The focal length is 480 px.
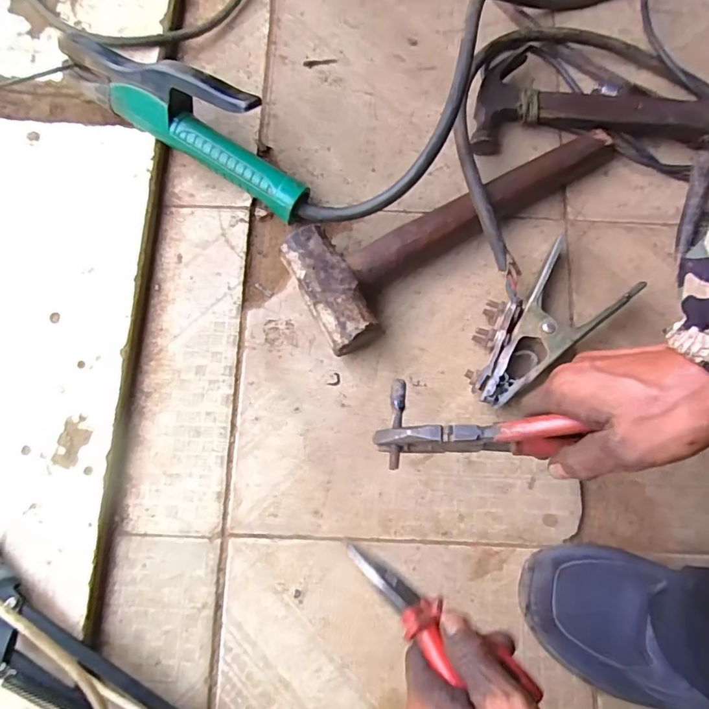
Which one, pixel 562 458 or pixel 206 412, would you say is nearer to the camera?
pixel 562 458

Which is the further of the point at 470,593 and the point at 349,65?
the point at 349,65

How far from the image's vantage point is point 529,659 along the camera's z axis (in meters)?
0.380

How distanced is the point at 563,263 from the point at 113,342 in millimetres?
417

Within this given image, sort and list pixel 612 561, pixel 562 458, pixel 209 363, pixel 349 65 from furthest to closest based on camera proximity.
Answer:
1. pixel 349 65
2. pixel 209 363
3. pixel 612 561
4. pixel 562 458

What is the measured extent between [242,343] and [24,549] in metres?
0.238

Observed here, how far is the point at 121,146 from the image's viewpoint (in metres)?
0.464

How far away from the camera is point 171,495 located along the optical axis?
40.7cm

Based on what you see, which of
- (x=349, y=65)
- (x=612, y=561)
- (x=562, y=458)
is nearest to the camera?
(x=562, y=458)

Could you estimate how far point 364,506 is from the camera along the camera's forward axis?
406mm

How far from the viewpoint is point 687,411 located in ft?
0.828

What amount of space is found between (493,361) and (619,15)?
0.426 meters

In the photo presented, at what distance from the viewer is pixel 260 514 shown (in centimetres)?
40.3

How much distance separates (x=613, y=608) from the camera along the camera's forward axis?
0.355 metres

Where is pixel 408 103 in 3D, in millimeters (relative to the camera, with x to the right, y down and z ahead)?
(55, -257, 490)

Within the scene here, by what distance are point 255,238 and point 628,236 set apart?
35.9cm

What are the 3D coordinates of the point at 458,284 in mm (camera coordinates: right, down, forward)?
(97, -66, 448)

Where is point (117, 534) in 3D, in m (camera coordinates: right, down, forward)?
(-0.198, 0.151, 0.401)

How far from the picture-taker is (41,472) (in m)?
0.399

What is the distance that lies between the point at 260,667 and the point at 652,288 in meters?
0.476

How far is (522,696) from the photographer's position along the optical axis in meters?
0.243

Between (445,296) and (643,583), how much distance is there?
0.895ft
